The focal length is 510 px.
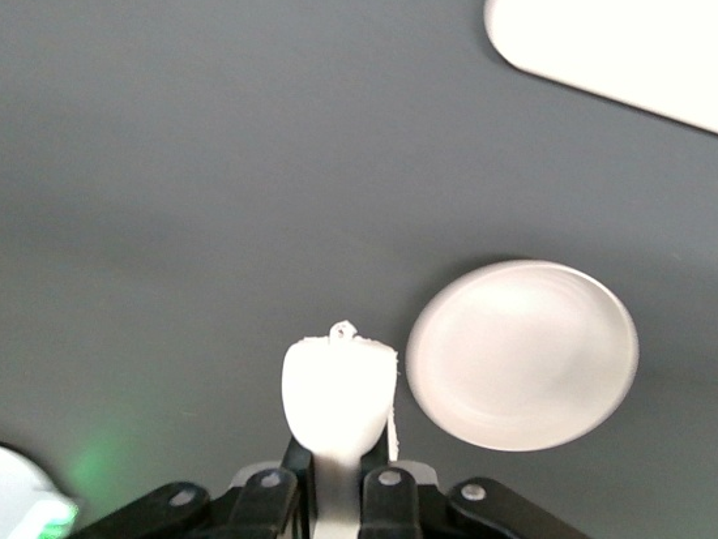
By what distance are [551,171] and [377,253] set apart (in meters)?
0.160

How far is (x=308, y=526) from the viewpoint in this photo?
13.1 centimetres

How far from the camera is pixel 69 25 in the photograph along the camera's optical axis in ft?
1.312

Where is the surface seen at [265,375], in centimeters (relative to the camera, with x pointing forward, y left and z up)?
(50.8, 9.3, -10.6)

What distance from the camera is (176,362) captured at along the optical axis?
511 mm

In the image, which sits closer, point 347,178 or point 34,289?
point 347,178

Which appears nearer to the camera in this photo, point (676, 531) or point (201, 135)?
point (201, 135)

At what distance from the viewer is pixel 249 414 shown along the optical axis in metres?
0.529

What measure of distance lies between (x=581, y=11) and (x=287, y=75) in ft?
0.731

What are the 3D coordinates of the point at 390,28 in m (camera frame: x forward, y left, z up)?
(0.379, -0.024, 0.181)

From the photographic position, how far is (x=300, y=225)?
0.445 m

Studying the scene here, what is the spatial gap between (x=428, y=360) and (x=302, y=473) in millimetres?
354

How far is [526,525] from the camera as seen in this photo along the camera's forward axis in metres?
0.098

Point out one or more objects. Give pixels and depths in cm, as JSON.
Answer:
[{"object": "bun", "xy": [336, 397], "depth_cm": 12.8}]

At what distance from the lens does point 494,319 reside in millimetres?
455

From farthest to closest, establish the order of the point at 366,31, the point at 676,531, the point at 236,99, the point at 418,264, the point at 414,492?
the point at 676,531 > the point at 418,264 > the point at 236,99 > the point at 366,31 > the point at 414,492

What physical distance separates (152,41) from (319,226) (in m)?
0.195

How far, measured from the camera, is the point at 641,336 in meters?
0.455
